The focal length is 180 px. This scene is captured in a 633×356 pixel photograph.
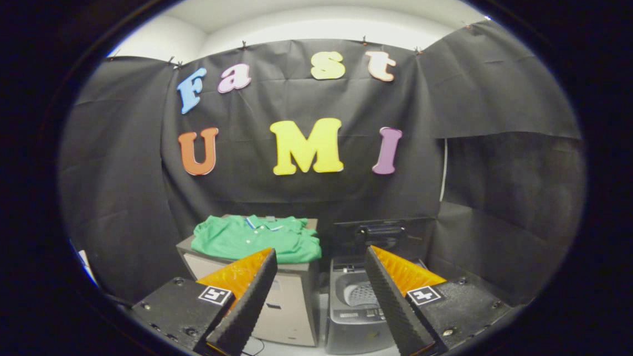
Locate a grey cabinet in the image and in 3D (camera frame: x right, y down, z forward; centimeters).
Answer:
[292, 305], at (-7.0, 38.5, 34.7)

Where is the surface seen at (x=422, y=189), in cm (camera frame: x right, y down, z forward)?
(58.2, 7.1, 85.4)

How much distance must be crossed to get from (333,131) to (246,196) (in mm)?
600

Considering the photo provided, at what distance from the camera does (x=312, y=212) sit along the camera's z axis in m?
0.921

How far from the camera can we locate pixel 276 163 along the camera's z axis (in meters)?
0.875

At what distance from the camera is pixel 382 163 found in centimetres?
87.7

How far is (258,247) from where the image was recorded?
0.351 m

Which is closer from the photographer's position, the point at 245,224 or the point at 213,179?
the point at 245,224

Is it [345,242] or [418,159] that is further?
[418,159]

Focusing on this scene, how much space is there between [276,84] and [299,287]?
39.07 inches

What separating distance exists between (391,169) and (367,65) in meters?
0.706

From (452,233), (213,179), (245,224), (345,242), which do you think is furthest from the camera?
(213,179)

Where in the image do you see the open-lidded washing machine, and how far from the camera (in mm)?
[355, 305], 391 mm

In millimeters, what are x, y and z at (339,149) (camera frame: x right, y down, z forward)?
(114, -163, 867)

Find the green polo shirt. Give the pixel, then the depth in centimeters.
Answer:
(256, 237), 38.5 centimeters

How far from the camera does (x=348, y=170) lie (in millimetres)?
886

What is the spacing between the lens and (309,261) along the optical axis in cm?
34.0

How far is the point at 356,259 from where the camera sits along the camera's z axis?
569 mm

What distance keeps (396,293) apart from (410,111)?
1.026m

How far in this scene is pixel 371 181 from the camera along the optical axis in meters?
0.894
